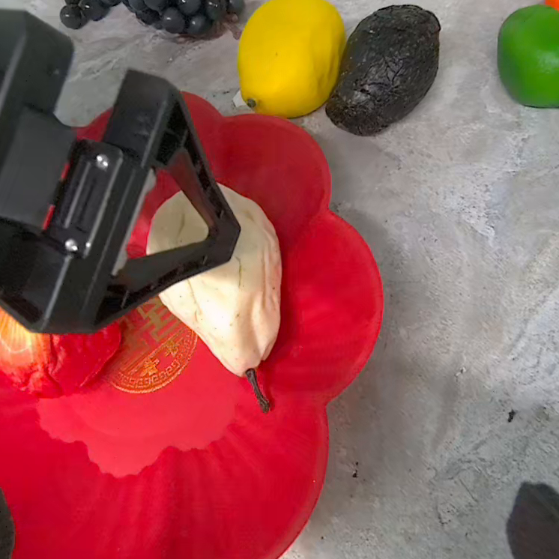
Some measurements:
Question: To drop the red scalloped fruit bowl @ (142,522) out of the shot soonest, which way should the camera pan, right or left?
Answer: Right.

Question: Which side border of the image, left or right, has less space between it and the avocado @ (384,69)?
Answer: Right.

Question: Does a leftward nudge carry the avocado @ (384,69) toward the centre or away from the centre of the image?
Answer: Toward the centre.

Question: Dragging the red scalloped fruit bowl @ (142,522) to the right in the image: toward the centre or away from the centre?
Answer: Toward the centre.

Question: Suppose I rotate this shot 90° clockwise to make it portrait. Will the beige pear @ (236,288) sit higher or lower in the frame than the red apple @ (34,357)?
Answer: Lower.

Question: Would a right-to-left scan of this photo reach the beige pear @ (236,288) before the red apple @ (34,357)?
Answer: Yes.

